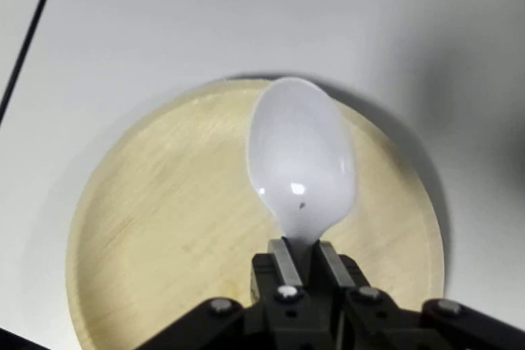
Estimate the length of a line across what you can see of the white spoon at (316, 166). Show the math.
True span ≈ 3.9 cm
Endpoints: (260, 197), (353, 147)
Span in pixels = √((353 − 260)² + (197 − 147)²) = 106 px
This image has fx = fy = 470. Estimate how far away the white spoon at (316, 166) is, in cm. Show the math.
Distance from the camera = focal length × true span ÷ span in pixels = 470 × 3.9 ÷ 106 = 17.3 cm
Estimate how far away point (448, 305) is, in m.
0.119
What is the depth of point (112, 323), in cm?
33.2
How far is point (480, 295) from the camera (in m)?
0.304
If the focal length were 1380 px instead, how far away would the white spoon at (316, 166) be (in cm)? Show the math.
Distance from the camera = focal length × true span ÷ span in pixels = 1380 × 3.9 ÷ 106 = 50.8 cm
